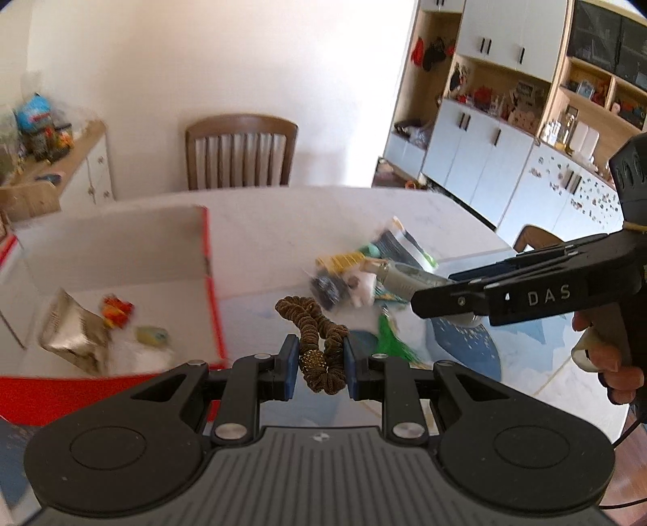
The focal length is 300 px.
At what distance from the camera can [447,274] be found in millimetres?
501

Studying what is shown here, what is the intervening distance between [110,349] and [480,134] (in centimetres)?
262.5

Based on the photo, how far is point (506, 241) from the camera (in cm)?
205.3

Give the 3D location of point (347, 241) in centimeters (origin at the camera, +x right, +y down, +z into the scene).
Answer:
(4.7, -4.9, 52.2)

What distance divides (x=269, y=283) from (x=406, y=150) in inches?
114.75

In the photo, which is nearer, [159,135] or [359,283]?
[359,283]

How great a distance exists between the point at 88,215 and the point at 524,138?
244.2 cm

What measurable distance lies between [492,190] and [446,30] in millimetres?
1835

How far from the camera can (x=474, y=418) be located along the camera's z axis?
60 mm

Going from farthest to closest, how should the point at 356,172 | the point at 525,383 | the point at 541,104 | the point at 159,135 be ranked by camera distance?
the point at 541,104 > the point at 356,172 > the point at 159,135 > the point at 525,383

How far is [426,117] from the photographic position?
9.317 feet

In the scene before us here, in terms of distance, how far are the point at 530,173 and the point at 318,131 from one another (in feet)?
5.24

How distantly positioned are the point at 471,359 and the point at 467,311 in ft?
0.88

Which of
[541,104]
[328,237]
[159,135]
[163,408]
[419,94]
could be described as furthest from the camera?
[419,94]

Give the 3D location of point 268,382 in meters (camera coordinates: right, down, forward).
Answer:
(-0.017, 0.037, 0.092)

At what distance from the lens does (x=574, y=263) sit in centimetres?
10.5

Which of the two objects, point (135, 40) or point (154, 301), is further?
point (135, 40)

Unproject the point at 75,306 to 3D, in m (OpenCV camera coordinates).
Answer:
(-0.263, 0.040, 0.244)

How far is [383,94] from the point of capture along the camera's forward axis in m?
1.27

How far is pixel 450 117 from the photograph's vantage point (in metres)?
2.25

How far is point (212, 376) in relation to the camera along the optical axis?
9.0 cm

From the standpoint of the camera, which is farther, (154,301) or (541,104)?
(541,104)

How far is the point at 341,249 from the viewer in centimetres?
50.1
